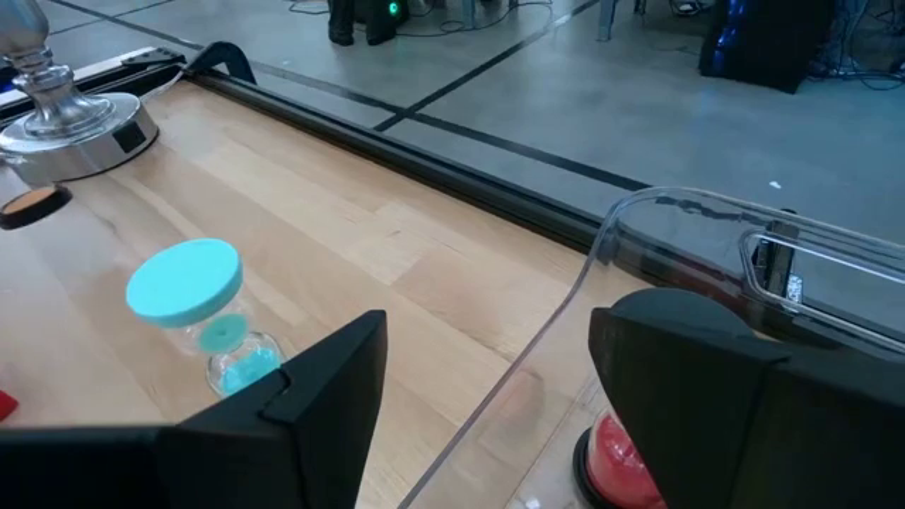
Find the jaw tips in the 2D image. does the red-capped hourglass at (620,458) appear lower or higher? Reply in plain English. In the 2D image, the red-capped hourglass at (620,458) appears lower than the jaw tips.
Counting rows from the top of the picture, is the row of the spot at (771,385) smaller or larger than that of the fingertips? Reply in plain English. The row number is larger for the spot at (771,385).
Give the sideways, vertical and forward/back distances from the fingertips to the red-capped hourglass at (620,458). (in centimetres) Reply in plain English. 5.4cm to the right, 8.0cm down and 4.1cm forward.
